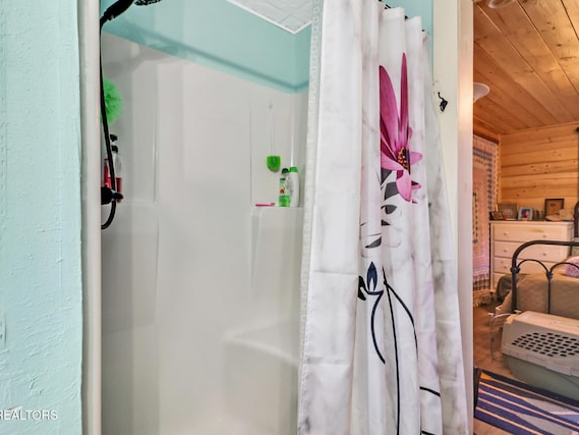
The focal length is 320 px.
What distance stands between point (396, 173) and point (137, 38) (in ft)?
3.05

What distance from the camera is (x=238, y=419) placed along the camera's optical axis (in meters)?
1.26

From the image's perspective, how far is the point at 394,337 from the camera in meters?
0.88

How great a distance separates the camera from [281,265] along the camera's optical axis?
142 cm

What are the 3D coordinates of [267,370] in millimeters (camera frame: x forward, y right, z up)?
(1310, -91, -623)

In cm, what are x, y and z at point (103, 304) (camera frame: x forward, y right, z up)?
(96, -56, -26)

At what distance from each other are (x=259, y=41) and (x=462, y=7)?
79 cm

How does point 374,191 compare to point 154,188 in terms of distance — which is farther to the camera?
point 154,188

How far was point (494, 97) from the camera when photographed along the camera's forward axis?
315cm

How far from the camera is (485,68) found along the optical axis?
2522 mm

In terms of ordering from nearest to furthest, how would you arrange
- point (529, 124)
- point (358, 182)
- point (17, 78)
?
1. point (17, 78)
2. point (358, 182)
3. point (529, 124)

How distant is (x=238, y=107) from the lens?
1.32 metres

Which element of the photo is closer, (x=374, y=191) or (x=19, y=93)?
(x=19, y=93)

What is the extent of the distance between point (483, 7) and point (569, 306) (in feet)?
6.87

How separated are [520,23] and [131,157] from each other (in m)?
2.32

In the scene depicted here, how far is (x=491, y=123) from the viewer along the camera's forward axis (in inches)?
162

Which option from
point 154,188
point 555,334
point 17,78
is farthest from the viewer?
point 555,334

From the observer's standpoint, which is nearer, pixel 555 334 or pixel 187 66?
pixel 187 66

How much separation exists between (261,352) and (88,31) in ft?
3.95

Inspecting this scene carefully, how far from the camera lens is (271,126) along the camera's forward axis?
1441 millimetres

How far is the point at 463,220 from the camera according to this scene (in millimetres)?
1119

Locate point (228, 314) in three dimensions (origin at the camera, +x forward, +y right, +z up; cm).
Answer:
(130, -25, -39)

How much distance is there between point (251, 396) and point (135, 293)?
2.07 ft
